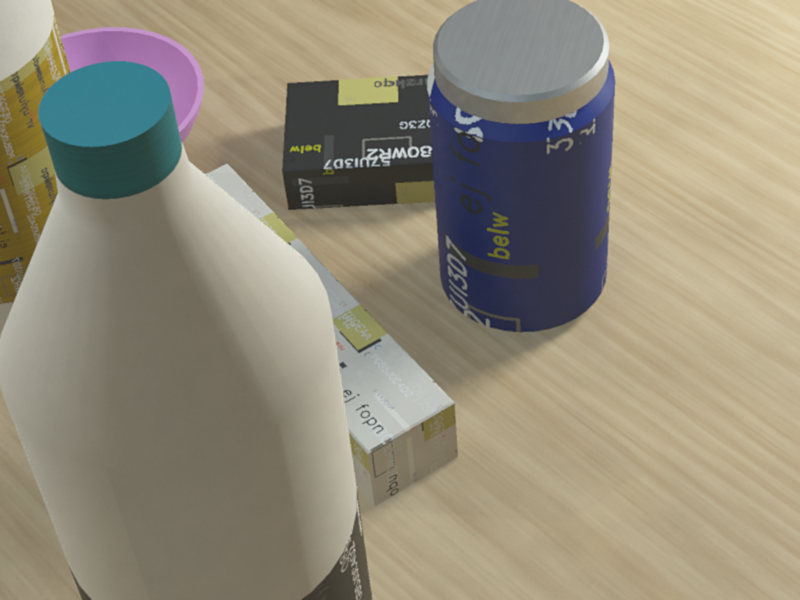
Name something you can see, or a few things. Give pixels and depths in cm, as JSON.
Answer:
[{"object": "jar", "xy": [522, 160], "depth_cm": 63.4}, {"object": "box", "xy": [357, 143], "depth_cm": 77.2}]

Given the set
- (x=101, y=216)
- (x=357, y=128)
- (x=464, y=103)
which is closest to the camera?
(x=101, y=216)

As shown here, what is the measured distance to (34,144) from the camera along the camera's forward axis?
64.7 cm

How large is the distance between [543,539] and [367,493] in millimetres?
75

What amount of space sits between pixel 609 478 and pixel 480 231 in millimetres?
117

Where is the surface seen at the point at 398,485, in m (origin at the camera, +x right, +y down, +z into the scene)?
(-0.001, 0.077, 0.657)

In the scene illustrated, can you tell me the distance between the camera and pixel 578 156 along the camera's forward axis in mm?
641

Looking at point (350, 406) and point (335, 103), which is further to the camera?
point (335, 103)

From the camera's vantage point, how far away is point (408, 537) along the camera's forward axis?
64.5cm

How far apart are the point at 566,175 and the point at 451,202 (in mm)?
54

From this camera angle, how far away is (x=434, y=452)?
0.658 metres

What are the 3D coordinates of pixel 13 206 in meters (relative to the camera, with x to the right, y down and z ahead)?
(-0.161, -0.039, 0.659)

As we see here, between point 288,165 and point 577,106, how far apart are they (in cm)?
18.6

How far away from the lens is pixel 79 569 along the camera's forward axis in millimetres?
441

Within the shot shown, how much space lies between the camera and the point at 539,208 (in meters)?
0.654

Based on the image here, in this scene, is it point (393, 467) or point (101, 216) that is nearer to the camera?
point (101, 216)

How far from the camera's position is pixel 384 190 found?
0.773m

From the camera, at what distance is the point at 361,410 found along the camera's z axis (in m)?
0.644
